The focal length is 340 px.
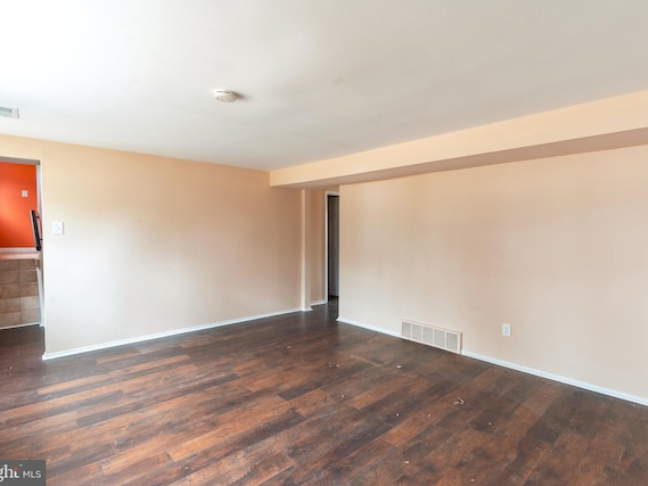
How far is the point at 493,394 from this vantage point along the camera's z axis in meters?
2.71

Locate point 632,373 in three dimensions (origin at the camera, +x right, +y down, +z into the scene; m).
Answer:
(2.43, 1.03, 2.58)

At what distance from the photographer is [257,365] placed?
130 inches

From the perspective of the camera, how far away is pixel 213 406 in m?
2.55

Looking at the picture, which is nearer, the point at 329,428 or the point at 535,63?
the point at 535,63

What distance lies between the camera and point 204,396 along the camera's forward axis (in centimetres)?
271

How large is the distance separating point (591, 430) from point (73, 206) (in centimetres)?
488

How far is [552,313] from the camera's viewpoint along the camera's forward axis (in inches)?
117

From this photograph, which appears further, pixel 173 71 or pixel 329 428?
pixel 329 428

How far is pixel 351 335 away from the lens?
4.29 m

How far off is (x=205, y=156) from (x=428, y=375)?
3.44 metres

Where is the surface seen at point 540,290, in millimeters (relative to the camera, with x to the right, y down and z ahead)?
(1997, 441, 3052)

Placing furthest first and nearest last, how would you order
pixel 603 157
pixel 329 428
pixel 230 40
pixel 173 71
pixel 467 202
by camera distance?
pixel 467 202
pixel 603 157
pixel 329 428
pixel 173 71
pixel 230 40

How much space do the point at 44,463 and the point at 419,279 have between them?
3500 mm

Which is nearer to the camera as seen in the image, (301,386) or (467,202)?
(301,386)

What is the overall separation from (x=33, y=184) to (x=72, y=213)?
550cm

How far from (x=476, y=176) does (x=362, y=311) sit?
2.31m

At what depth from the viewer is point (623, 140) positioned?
2.31 metres

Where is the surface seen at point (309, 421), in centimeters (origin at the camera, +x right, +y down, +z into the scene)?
(-10, 124, 234)

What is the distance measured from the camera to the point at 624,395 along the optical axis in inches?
103

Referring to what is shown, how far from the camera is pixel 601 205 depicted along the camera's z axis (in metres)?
2.69

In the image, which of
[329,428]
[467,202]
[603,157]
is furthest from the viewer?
[467,202]

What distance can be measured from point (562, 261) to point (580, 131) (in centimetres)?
121
